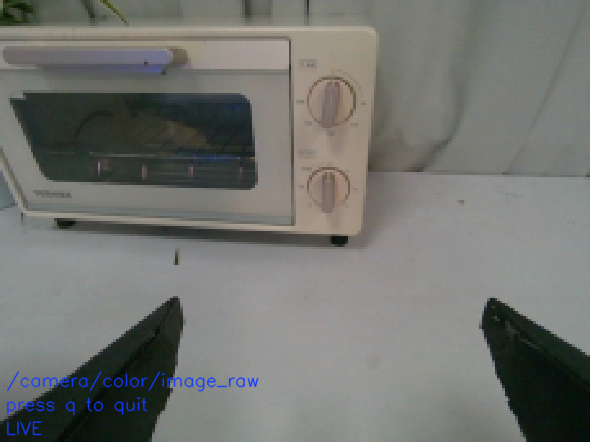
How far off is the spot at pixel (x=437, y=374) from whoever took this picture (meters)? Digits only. 0.253
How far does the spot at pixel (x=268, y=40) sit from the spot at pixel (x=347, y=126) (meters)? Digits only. 0.086
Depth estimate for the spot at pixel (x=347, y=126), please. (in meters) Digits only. 0.287
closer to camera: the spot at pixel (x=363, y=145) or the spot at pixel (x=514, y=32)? spot at pixel (x=363, y=145)
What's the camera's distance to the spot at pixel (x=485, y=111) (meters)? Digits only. 0.464
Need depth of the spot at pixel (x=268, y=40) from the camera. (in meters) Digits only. 0.264
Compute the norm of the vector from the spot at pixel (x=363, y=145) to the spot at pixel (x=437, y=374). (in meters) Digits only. 0.178
